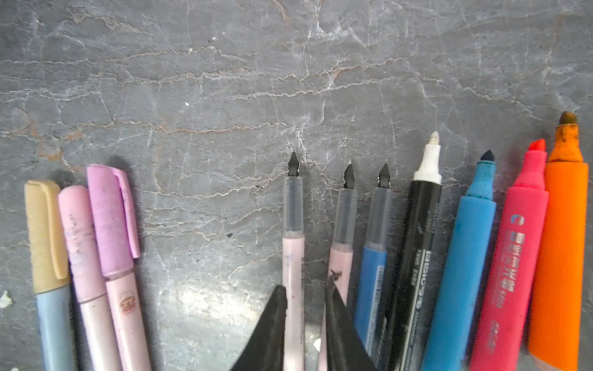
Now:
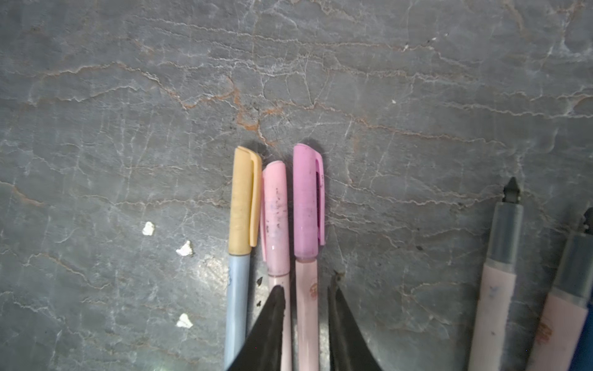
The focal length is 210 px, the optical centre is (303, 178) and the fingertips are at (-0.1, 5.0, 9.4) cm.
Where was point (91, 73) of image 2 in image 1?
out of view
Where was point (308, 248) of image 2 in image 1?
[112, 265]
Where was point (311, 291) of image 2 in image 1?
[123, 305]
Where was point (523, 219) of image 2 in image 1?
[308, 187]
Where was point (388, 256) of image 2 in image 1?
[204, 251]
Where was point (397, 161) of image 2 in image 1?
[198, 160]
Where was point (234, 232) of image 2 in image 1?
[37, 269]
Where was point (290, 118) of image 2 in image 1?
[92, 139]
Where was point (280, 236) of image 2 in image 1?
[82, 261]
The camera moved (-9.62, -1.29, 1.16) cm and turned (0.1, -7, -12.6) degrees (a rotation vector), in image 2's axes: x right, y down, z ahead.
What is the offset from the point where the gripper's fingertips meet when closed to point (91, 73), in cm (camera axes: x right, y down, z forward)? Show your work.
Match in image 1: out of view, so can't triangulate
Depth by eye ≈ 15.5 cm
Right of the camera ≈ -15.8 cm
Down from the camera ≈ -7.2 cm
From the fingertips = (right, down, depth) - fingertips = (-15.8, -7.2, 15.5) - (-0.1, 5.0, 9.4) = (-15.7, -12.2, 6.1) cm
Would closing now pinch that exact spot? no
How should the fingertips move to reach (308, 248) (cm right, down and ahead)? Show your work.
Match in image 1: (112, 265)
Lens distortion: small
Without the rotation = (112, 265) rotated by (-0.1, 7, 12.6) degrees = (142, 220)
Parallax in x = 142 - 308 = -166 px
Pixels from centre = 142 - 303 = -161 px
Depth = (focal length × move right - pixels from centre × move ahead) / parallax = (210 × (-9.62) - (-161) × 1.16) / (-166) = (-2020.2 - (-186.76)) / (-166) = -1833.44 / (-166) = 11.0 cm
Right of the camera ≈ 0.2 cm
Down from the camera ≈ 3.5 cm
From the fingertips = (right, down, depth) - fingertips = (0.2, 3.5, 11.0) - (-0.1, 5.0, 9.4) = (0.3, -1.5, 1.6) cm
Would closing now pinch that exact spot? no
